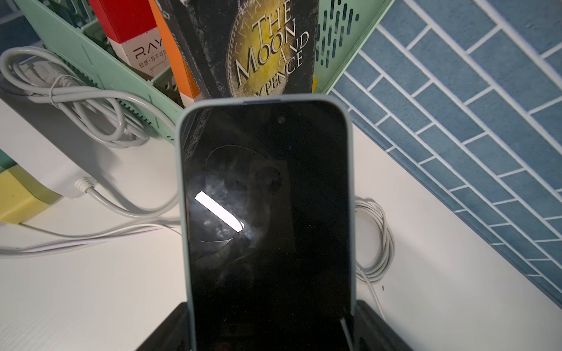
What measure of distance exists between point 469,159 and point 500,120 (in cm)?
8.4

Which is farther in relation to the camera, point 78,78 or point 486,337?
point 486,337

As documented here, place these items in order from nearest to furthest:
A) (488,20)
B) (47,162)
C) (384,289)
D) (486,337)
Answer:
(47,162)
(488,20)
(384,289)
(486,337)

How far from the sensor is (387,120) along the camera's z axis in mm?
404

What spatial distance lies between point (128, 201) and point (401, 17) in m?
0.42

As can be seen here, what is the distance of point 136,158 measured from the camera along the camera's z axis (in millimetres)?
257

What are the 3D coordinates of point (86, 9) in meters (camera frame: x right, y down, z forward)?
(-0.244, -0.195, 0.254)

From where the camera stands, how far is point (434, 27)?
283 mm

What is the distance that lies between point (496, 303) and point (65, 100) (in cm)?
78.1

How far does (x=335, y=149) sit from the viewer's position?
0.269ft

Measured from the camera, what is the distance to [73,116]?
22.7 cm

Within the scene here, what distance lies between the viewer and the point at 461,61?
29.7 cm

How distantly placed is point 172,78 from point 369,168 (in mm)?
365

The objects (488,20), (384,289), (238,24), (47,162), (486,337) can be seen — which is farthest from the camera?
(486,337)

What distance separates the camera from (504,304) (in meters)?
0.43

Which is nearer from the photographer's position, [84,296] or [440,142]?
[84,296]

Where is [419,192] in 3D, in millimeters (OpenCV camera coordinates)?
(295, 35, 446)

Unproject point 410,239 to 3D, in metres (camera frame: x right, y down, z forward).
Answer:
(0.246, 0.115, 0.393)

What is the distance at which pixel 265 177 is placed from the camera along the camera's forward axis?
0.262 feet

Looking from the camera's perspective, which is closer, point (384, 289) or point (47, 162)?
point (47, 162)

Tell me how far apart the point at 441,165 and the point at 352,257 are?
0.45 m

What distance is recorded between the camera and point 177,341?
70 mm

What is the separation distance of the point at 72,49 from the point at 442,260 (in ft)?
2.12
